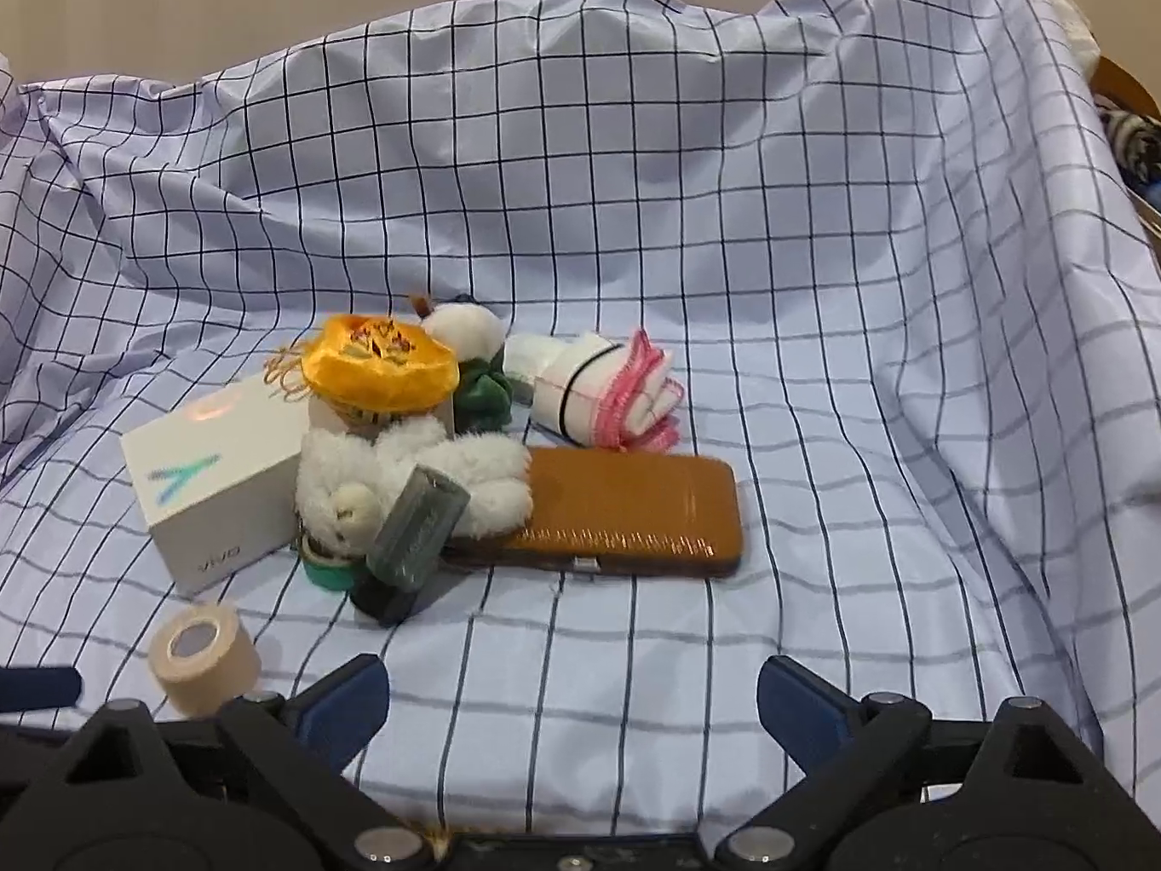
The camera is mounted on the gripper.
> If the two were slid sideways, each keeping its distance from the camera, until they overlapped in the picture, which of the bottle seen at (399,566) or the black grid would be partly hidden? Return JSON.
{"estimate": "the black grid"}
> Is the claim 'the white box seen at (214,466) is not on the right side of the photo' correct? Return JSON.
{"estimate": "yes"}
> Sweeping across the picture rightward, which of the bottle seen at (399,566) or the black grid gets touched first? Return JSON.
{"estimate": "the bottle"}
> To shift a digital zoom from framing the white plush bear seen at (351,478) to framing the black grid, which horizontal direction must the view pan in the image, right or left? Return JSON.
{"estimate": "right"}
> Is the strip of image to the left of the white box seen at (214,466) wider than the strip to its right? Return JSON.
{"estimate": "no"}
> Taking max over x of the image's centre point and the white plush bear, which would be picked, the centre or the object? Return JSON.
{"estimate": "the centre"}
